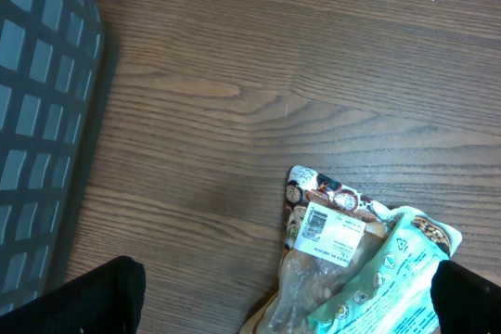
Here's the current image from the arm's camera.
From the wrist camera's view, on which side of the gripper, left or right, could another object sit without sharing the teal packet at 380,304's side?
Left
Which vertical rule-of-thirds line is the teal packet at 380,304 nearer to: left or right?
Right
